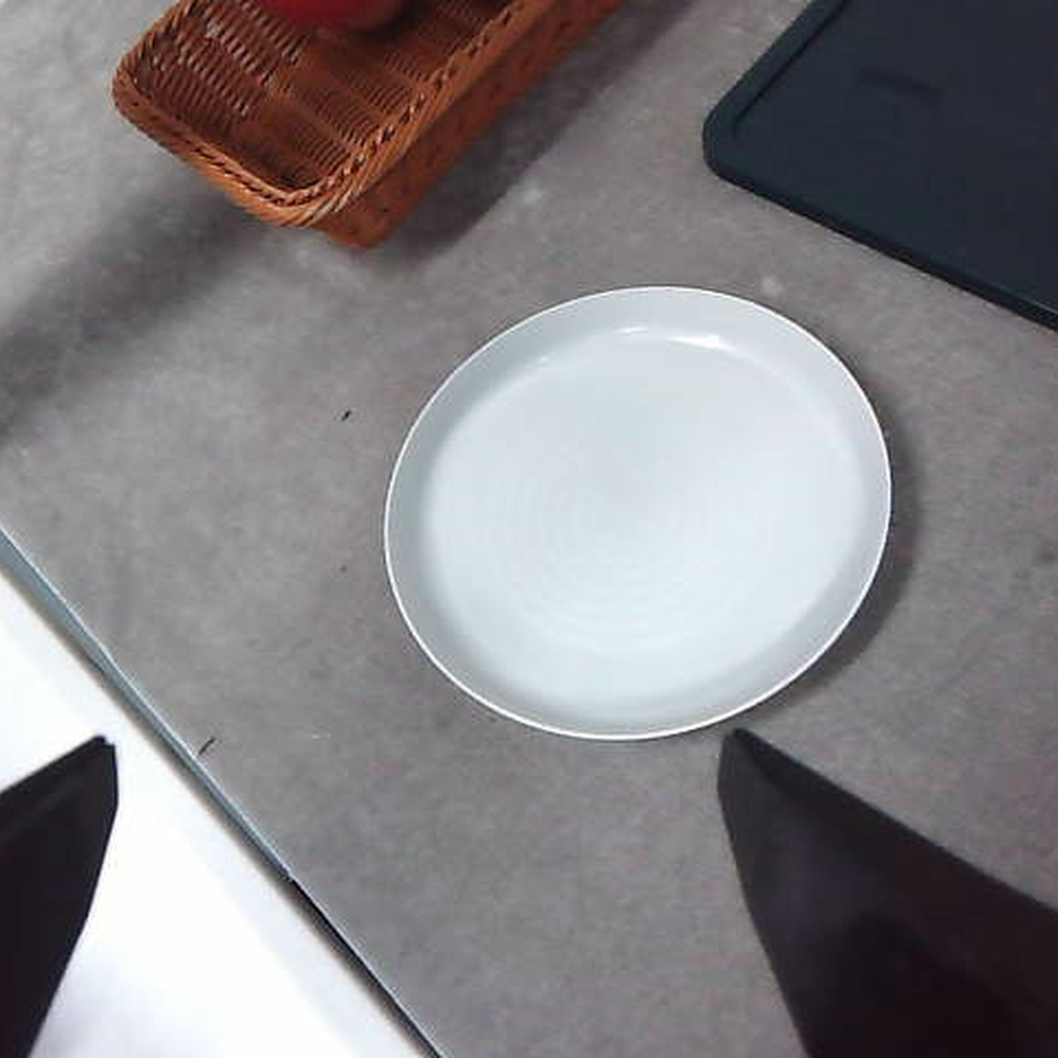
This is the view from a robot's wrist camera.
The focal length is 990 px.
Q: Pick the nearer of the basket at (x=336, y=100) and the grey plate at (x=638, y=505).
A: the grey plate
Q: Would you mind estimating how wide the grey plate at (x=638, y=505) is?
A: ~7.3 inches
